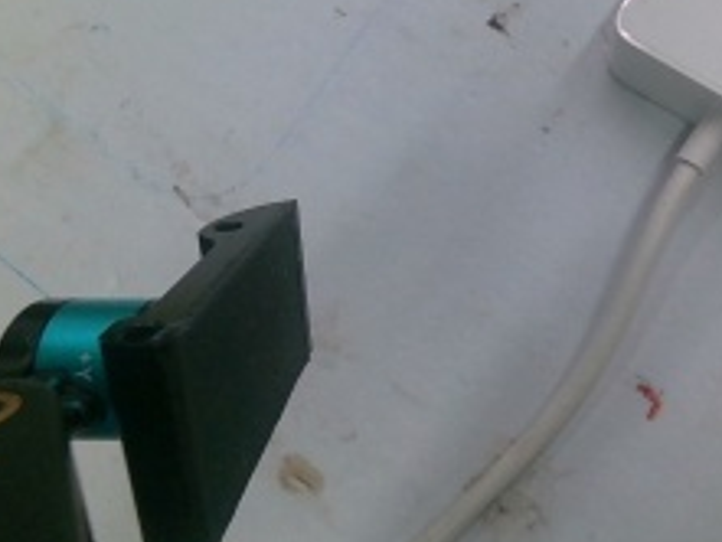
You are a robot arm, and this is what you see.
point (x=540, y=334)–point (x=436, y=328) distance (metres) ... 0.034
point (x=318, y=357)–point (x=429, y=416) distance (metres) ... 0.042
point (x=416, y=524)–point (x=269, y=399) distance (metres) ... 0.140
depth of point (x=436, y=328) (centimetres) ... 23.0
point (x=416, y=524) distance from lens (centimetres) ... 22.3
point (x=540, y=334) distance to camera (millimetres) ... 220
